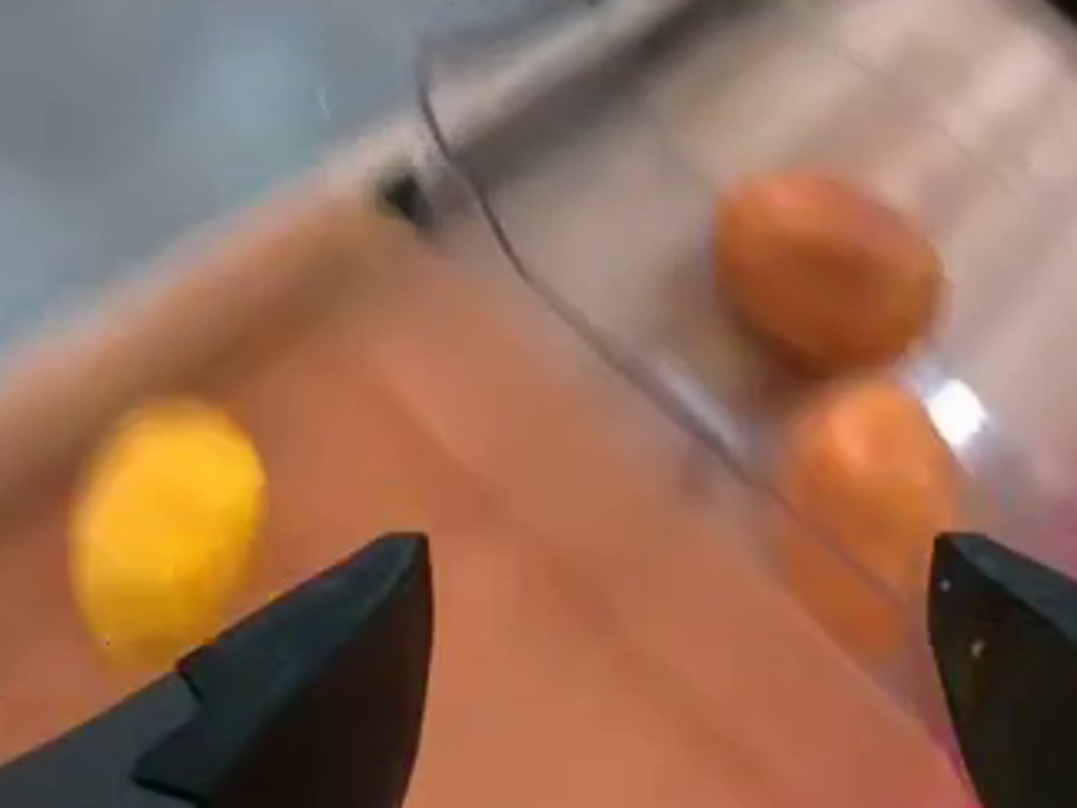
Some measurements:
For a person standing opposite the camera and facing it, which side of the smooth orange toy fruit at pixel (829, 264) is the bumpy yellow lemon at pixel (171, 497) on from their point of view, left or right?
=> right
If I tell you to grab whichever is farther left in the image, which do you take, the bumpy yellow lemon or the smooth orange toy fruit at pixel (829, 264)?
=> the bumpy yellow lemon
